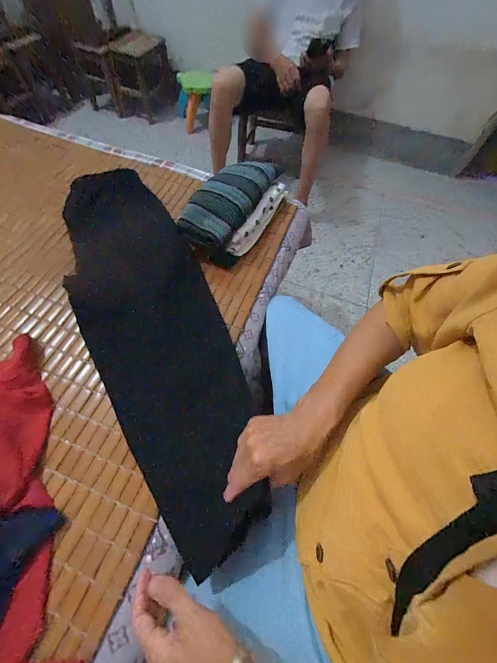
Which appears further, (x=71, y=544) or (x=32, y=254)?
(x=32, y=254)

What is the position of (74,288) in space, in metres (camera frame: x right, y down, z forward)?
(-0.334, -0.083, 0.519)

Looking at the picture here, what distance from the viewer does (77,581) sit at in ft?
1.14

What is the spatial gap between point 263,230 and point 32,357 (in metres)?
0.54

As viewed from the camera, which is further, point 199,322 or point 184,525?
point 199,322

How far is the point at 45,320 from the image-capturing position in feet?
1.78

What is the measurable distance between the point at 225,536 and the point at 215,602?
0.06 meters

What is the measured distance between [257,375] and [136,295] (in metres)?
0.28

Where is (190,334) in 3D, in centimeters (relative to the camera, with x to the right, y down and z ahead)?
(-11.2, 0.5, 51.8)

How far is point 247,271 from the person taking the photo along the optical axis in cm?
60.6

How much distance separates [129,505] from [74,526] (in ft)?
0.25

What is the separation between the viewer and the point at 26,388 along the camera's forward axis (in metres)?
0.45

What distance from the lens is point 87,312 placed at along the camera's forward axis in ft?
1.68

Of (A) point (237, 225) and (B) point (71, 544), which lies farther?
(A) point (237, 225)

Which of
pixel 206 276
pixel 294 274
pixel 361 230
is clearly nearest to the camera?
pixel 206 276

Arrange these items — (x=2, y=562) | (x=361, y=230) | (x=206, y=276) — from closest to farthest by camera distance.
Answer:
(x=2, y=562)
(x=206, y=276)
(x=361, y=230)

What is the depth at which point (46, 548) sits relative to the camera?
1.192 feet

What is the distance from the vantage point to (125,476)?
407 millimetres

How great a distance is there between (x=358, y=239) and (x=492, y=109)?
68.8 centimetres

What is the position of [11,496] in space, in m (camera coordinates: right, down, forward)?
(-0.332, 0.230, 0.380)

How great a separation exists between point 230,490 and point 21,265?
25.62 inches

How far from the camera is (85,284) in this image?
20.54 inches

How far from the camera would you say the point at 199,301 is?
0.55 meters
